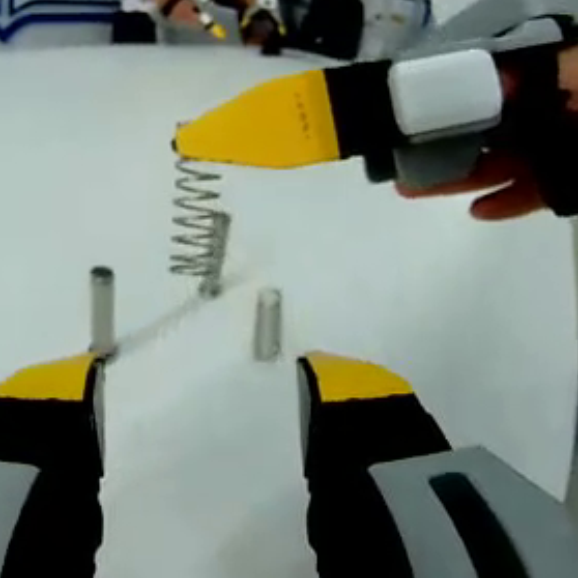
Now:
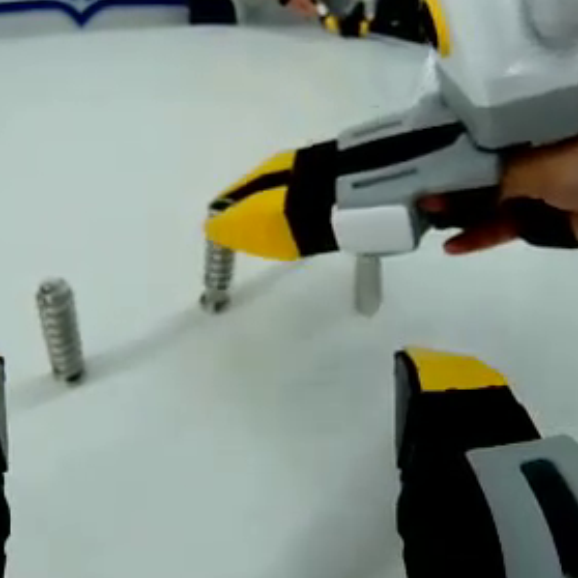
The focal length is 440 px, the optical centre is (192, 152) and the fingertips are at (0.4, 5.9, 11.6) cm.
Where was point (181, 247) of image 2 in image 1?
[69, 294]
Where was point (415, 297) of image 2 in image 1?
[322, 331]
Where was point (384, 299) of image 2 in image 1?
[285, 343]
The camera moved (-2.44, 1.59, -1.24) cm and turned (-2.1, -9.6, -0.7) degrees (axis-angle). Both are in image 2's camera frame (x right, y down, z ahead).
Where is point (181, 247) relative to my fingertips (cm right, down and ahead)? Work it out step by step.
Match in image 1: (69, 294)
Lens distortion: too large to triangulate
Estimated depth ≈ 29.0 cm
Right of the camera ≈ -0.8 cm
Down from the camera ≈ 6.4 cm
Offset = (right, down, depth) − fingertips = (-0.8, 6.4, 29.0) − (0.4, 5.9, 11.6) = (-1.2, 0.5, 17.4) cm
Between the fingers? no
